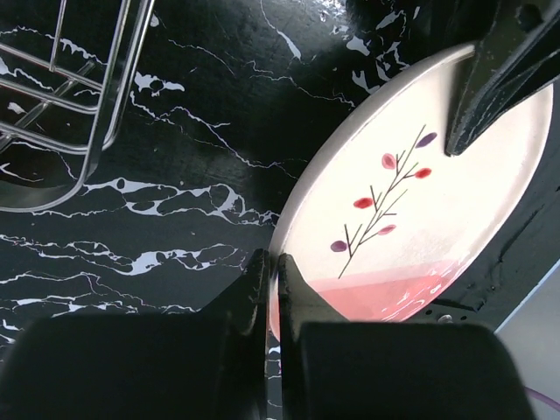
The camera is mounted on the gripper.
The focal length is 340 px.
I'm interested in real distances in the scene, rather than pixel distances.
dist the spot at pixel (x=546, y=176) to the spot at pixel (x=535, y=313)? Answer in a sentence.

The actual distance between the spot at pixel (x=546, y=176) and the spot at pixel (x=535, y=313) is close to 165 mm.

If I'm looking through this camera, how far away is the spot at pixel (x=455, y=283)? Answer in a sentence.

From the viewpoint of this photo, the spot at pixel (x=455, y=283) is 298 mm away.

The spot at pixel (x=57, y=233) nearer to the lens than the spot at pixel (x=535, y=313)? Yes or no?

Yes

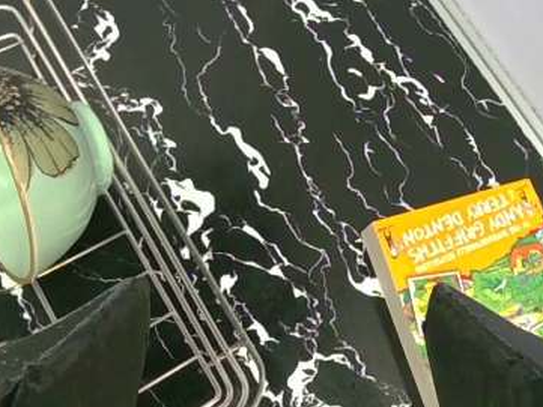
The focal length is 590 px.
dist the spot at pixel (x=48, y=244) to the spot at pixel (x=387, y=62)? Answer in a sentence.

The actual distance between the spot at pixel (x=48, y=244) and the spot at pixel (x=387, y=62) is close to 301 mm.

If I'm looking through this camera, how far away is the spot at pixel (x=227, y=135)? Answer in a sentence.

From the viewpoint of this photo, the spot at pixel (x=227, y=135) is 429 mm away.

The spot at pixel (x=59, y=299) nearer to the lens than the spot at pixel (x=48, y=244)? Yes or no?

No

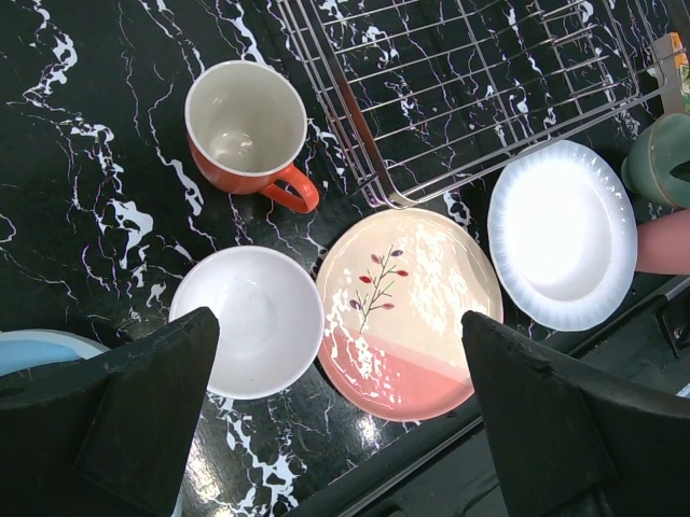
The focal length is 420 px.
dist the spot at pixel (x=73, y=189) to the spot at pixel (x=306, y=64)? Answer in a sentence.

The actual distance between the spot at pixel (x=73, y=189) and the spot at pixel (x=306, y=64) is close to 239 mm.

If I'm looking through this camera, how far away is the spot at pixel (x=429, y=205)? Answer in a sentence.

From the viewpoint of this photo, the spot at pixel (x=429, y=205) is 447 mm away.

The spot at pixel (x=306, y=64) nearer to the lens than the spot at pixel (x=73, y=189)? Yes or no?

No

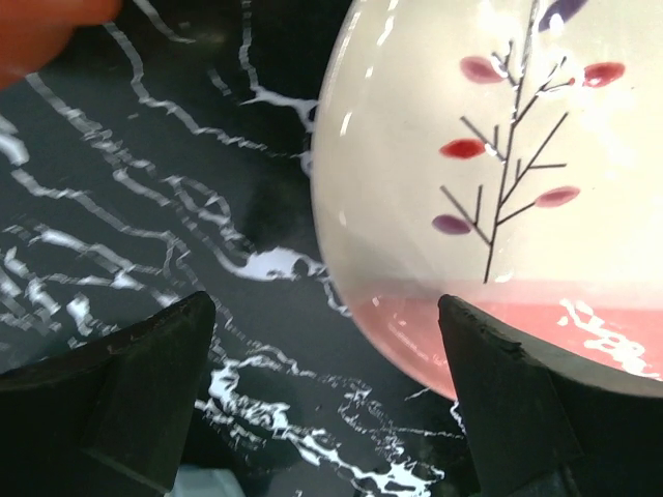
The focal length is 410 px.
dist the spot at pixel (x=643, y=408) to the spot at pixel (x=166, y=413)? Answer in a sentence.

The actual distance between the spot at pixel (x=643, y=408) and the spot at pixel (x=166, y=413) is close to 103 mm.

If I'm looking through this camera, how far away is the spot at pixel (x=166, y=413)? Answer in a sentence.

From the viewpoint of this photo, the spot at pixel (x=166, y=413) is 106 mm away.

The spot at pixel (x=574, y=72) nearer to the lens than the spot at pixel (x=15, y=123)? Yes or no?

Yes

